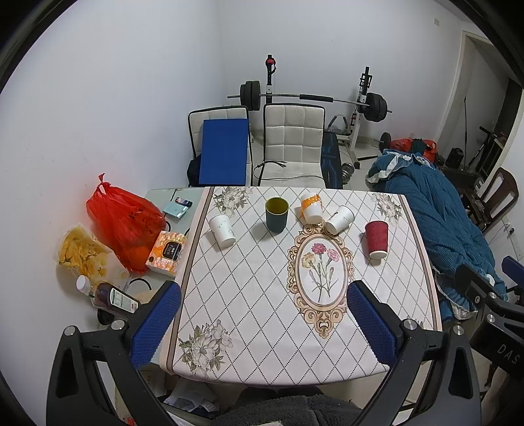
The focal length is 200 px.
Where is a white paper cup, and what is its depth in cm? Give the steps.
Pixel: (222, 230)
Edges: (217, 215), (227, 247)
Span in the image = √((227 - 217)² + (247 - 215)²) = 34 px
Physical span ≈ 10.8 cm
Depth = focal length × physical span / span in the image = 200 × 10.8 / 34 = 63.5 cm
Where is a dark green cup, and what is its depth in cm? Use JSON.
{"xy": [276, 214], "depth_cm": 58.5}
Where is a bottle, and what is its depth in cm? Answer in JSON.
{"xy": [113, 296], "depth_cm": 38.4}
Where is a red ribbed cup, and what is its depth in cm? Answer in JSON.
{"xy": [376, 239], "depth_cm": 56.5}
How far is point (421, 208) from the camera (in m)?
1.184
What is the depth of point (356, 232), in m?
0.657
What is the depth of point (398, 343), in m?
0.060
